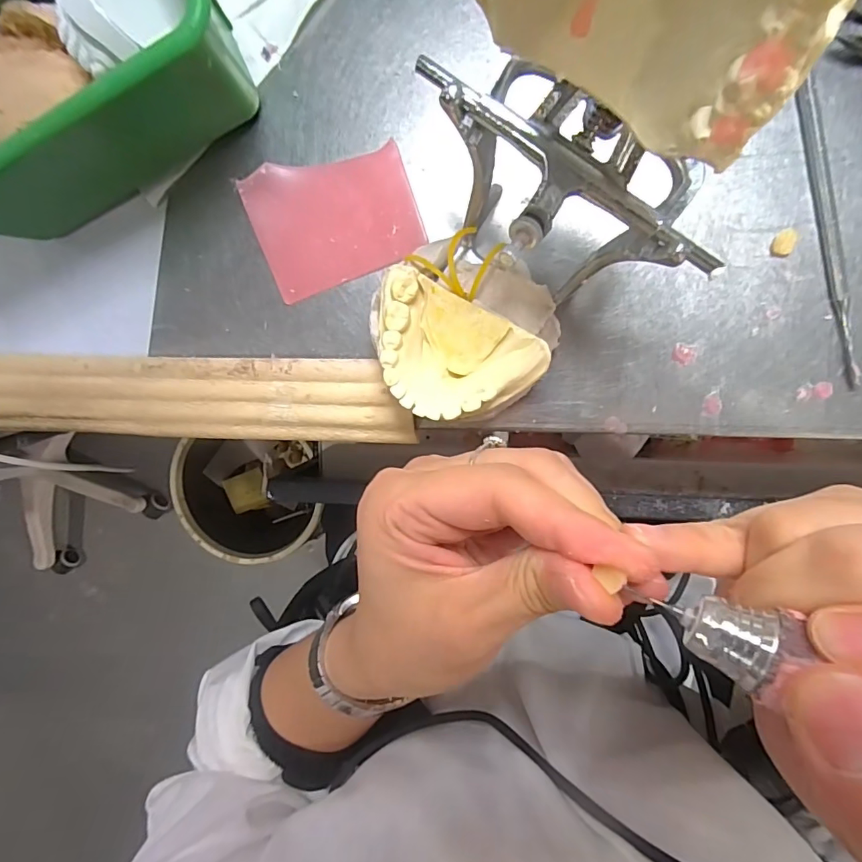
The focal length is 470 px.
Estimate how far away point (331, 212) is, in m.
0.21
